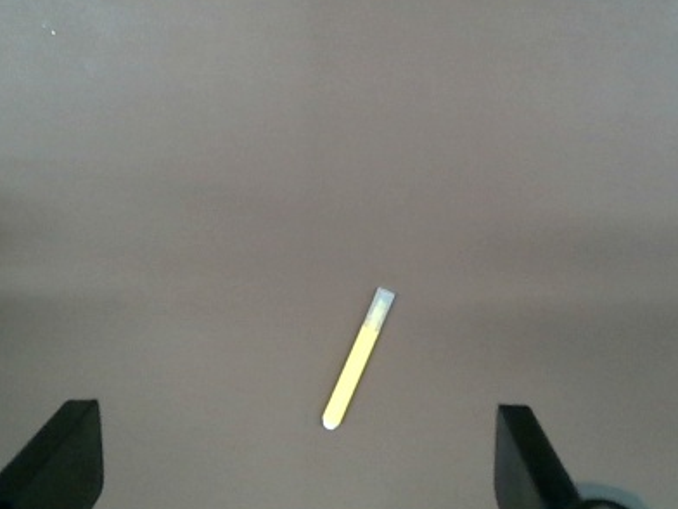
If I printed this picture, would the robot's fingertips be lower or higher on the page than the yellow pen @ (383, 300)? The robot's fingertips are lower in the picture.
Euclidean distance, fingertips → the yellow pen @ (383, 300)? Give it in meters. About 0.409 meters from the yellow pen @ (383, 300).
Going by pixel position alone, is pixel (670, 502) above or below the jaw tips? Pixel (670, 502) appears below the jaw tips in the camera image.
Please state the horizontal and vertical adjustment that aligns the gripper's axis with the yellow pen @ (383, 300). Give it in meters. Go 0.042 meters to the right and 0.091 meters down.
